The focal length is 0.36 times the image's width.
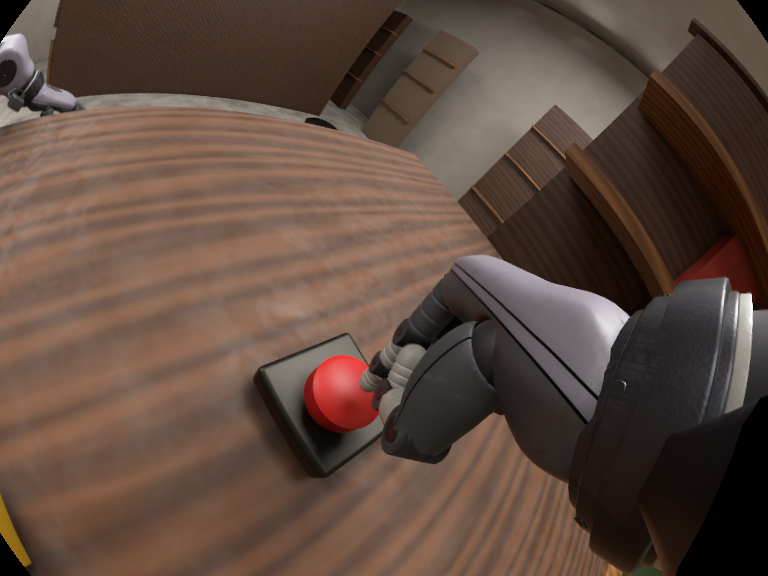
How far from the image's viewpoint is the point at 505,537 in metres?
0.206

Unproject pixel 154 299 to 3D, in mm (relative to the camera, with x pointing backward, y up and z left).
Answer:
(-164, -9, 182)

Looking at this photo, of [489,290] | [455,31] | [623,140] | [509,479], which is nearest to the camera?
[489,290]

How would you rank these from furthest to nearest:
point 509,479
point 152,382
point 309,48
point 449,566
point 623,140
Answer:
point 309,48 → point 623,140 → point 509,479 → point 449,566 → point 152,382

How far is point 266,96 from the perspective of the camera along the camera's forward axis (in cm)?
222.9

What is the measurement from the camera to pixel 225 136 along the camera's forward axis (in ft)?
1.060

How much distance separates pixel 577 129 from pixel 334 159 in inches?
101.35

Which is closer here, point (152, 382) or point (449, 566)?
point (152, 382)

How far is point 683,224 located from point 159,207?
1306 millimetres

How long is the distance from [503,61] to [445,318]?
4018 mm

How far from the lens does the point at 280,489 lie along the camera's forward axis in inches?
5.76

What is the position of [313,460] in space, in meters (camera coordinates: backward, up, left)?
(-0.151, -0.113, 0.046)

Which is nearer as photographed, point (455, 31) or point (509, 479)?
point (509, 479)

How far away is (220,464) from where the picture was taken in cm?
13.4

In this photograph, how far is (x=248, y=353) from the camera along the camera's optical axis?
0.194m

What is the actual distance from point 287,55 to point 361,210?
9.223 ft

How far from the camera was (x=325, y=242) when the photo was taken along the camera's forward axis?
0.323m

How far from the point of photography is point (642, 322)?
0.035 meters

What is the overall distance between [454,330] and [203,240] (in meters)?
0.246

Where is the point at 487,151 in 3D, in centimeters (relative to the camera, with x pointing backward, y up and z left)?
(-295.8, 169.7, -128.7)

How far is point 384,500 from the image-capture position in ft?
0.594

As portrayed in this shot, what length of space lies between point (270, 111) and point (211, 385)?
3.030 meters

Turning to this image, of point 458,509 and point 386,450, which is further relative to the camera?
point 458,509
